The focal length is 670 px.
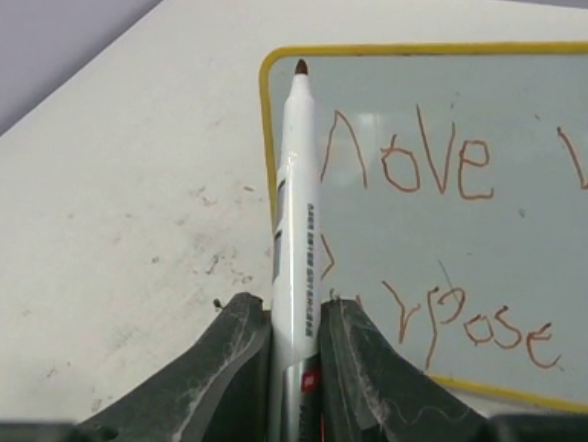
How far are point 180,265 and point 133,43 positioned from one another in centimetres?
44.8

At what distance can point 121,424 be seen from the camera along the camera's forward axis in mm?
76

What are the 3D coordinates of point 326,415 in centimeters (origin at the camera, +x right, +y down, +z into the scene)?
(0.5, 3.2, 10.9)

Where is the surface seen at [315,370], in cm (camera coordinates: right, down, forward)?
(0.4, 2.7, 12.1)

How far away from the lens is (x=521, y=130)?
345 mm

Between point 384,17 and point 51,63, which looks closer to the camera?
point 384,17

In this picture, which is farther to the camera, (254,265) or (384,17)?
(384,17)

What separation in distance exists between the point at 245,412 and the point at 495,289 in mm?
315

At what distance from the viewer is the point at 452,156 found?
368 millimetres

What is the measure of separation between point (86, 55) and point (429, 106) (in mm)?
698

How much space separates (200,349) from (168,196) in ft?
1.875

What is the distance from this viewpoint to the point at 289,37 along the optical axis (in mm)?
813

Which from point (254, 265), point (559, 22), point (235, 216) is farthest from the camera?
point (559, 22)

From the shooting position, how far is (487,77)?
34.4 cm

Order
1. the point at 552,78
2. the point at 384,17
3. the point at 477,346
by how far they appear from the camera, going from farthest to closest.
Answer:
the point at 384,17 → the point at 477,346 → the point at 552,78

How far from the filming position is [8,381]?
556mm

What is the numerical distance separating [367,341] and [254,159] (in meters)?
0.568

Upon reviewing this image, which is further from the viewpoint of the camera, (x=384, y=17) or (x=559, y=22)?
(x=384, y=17)

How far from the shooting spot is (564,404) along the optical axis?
15.19 inches

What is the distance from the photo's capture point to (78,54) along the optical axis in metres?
0.922

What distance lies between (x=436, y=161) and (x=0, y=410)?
1.316 feet

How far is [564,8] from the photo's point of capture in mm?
694

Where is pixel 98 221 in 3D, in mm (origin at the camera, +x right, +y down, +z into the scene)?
(-196, 0, 671)
